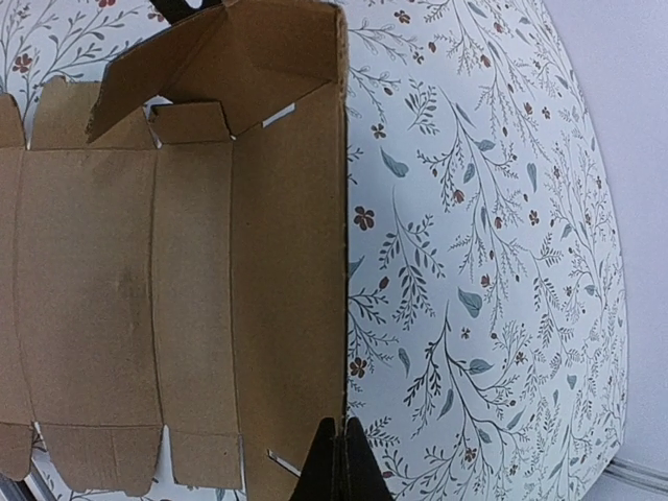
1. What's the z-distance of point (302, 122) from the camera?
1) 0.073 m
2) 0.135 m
2)
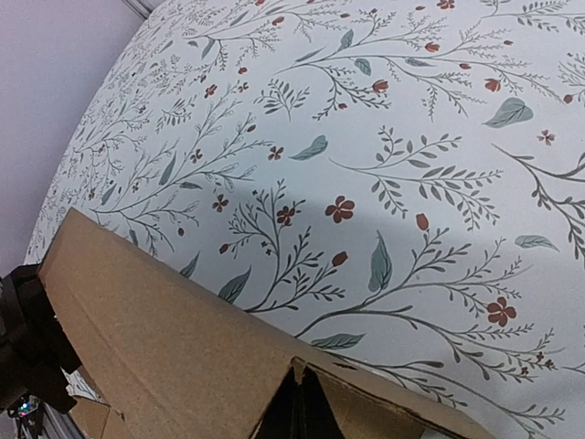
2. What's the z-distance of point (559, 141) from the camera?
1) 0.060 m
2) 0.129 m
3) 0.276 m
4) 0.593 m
2)
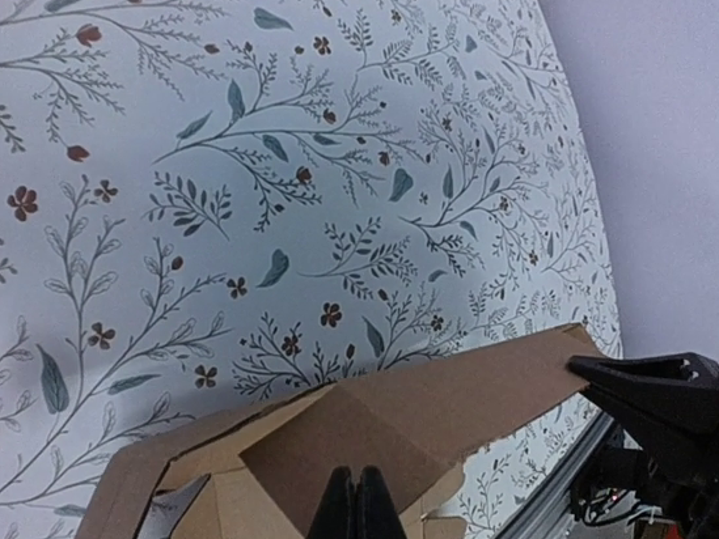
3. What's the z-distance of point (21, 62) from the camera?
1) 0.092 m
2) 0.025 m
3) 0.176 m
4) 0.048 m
3)
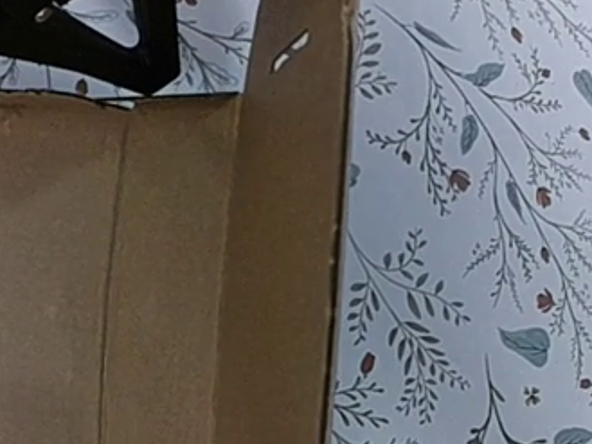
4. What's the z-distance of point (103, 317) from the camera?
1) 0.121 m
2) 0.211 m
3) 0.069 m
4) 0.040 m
2)
